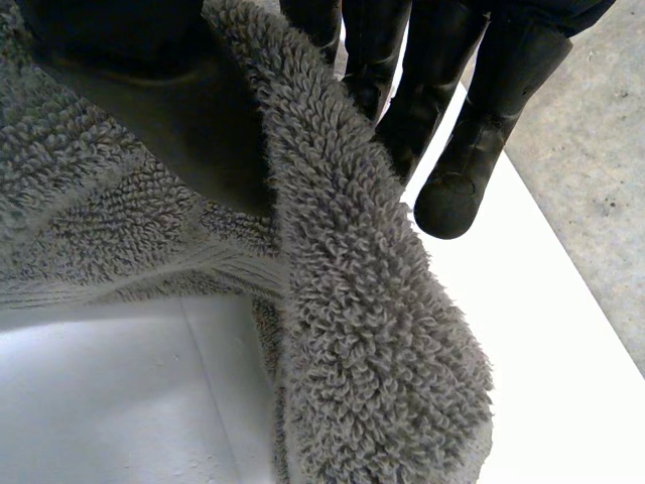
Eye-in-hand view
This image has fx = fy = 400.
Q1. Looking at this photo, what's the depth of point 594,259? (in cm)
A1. 53 centimetres

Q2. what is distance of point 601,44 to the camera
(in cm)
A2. 50 centimetres

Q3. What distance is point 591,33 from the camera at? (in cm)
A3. 50 centimetres

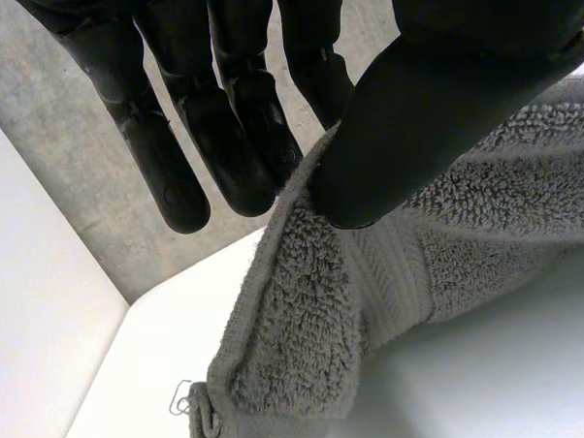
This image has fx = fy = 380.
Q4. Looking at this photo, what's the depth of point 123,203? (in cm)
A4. 60 centimetres

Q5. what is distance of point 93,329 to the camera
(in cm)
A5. 49 centimetres

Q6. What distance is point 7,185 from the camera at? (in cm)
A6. 49 centimetres

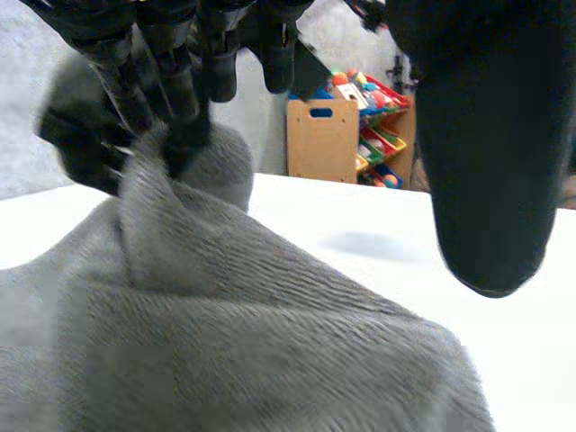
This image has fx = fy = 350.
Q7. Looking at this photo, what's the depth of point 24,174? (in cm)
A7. 65 centimetres

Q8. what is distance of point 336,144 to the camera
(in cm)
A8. 132 centimetres

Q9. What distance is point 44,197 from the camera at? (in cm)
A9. 65 centimetres

